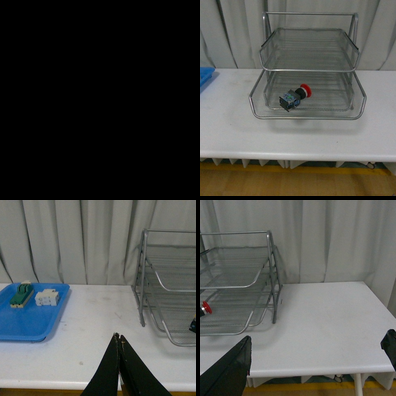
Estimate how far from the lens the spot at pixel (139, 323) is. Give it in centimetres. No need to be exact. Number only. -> 52
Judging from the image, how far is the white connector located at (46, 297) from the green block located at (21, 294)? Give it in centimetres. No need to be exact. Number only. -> 10
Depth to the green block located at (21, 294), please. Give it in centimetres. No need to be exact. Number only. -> 62
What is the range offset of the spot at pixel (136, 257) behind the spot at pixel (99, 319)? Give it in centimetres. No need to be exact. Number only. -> 13
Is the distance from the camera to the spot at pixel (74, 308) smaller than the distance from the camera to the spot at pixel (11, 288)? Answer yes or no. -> yes
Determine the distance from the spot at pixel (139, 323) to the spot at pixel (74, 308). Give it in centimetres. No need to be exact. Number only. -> 24
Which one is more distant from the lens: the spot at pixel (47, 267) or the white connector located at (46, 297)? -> spot at pixel (47, 267)
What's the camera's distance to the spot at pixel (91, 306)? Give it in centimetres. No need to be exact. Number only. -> 61
